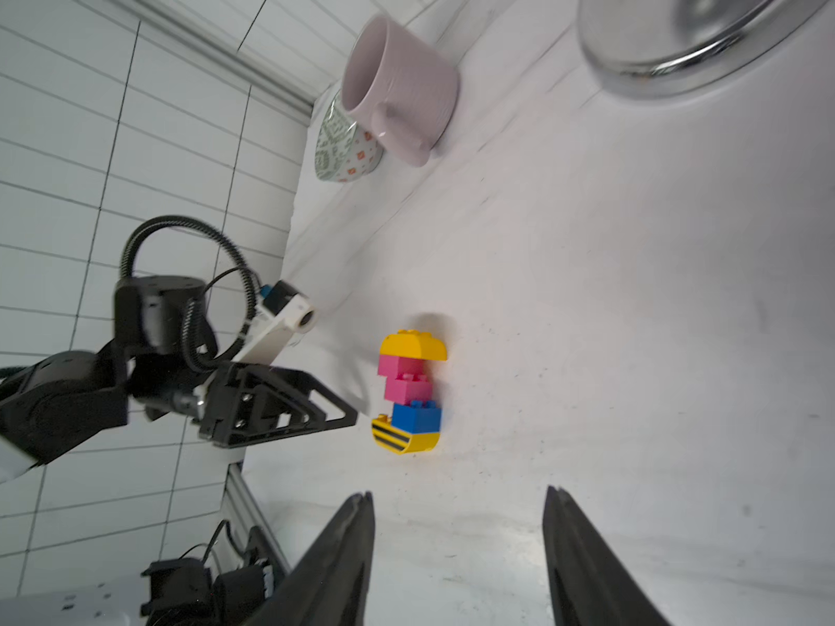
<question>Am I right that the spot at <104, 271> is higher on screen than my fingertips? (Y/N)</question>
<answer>Y.</answer>
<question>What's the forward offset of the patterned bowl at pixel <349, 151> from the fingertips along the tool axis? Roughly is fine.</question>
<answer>Around 377 mm.</answer>
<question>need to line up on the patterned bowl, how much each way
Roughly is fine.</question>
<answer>125 mm to the left, 63 mm up.</answer>
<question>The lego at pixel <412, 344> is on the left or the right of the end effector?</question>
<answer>Left.</answer>
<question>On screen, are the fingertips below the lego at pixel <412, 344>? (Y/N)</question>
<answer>Y.</answer>
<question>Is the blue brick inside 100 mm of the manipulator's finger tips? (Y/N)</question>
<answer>N.</answer>
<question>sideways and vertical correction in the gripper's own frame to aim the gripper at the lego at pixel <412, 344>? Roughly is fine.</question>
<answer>40 mm to the left, 73 mm down.</answer>
